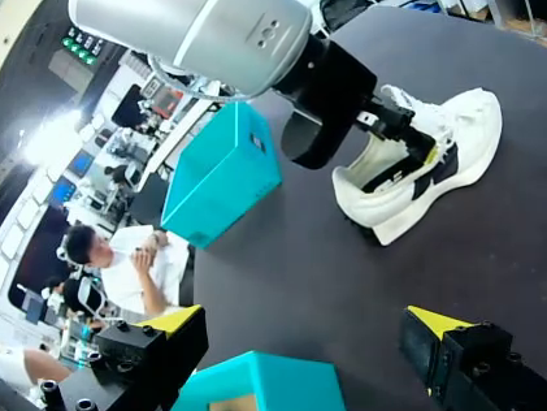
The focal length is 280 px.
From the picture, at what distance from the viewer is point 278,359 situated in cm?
26.0

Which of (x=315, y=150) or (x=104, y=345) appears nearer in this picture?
(x=104, y=345)

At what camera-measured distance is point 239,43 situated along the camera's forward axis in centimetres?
16.4

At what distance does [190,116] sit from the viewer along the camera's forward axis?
2514 millimetres

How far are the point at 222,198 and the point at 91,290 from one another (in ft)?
12.54

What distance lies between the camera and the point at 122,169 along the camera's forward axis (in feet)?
16.79

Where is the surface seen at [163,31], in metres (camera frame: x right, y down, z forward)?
(-0.078, -0.116, 0.148)

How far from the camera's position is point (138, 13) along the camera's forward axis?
133 mm

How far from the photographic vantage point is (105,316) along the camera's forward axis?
344.4 cm

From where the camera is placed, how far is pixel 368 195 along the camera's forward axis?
32.0cm

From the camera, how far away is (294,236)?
19.99 inches

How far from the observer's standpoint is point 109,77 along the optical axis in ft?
17.00

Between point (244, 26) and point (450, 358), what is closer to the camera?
point (450, 358)

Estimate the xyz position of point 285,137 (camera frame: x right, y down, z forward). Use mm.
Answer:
(11, -71, 280)

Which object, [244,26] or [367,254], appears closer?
[244,26]

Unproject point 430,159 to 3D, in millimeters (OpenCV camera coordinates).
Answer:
(184, -56, 284)

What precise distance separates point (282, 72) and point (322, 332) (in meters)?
0.33

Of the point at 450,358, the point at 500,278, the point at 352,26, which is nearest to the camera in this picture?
the point at 450,358

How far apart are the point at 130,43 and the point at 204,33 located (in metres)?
0.06

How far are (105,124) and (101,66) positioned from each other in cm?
141.9

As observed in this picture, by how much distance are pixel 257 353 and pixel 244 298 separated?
0.27 m

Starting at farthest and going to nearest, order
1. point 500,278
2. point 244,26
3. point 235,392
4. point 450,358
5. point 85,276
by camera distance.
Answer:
point 85,276 → point 235,392 → point 500,278 → point 244,26 → point 450,358

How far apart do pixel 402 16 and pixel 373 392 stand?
3.235 feet
